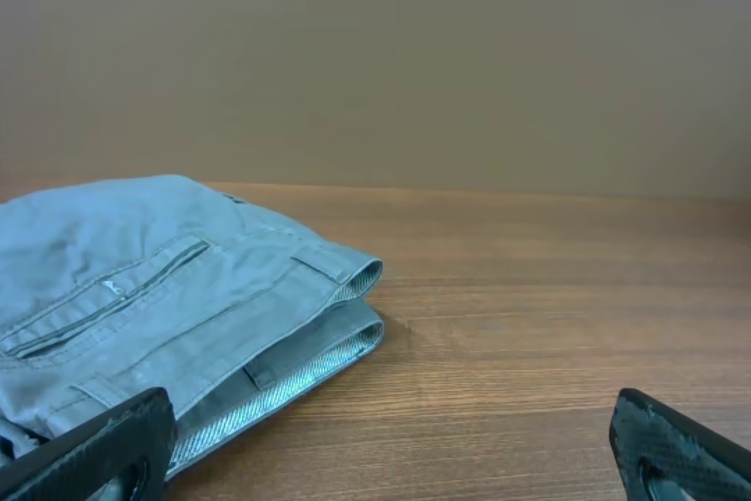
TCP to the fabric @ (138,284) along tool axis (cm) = 18
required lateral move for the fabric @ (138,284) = left
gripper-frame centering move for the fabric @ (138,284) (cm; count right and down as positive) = [-17, 7]
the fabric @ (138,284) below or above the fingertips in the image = above
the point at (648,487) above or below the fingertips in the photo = below
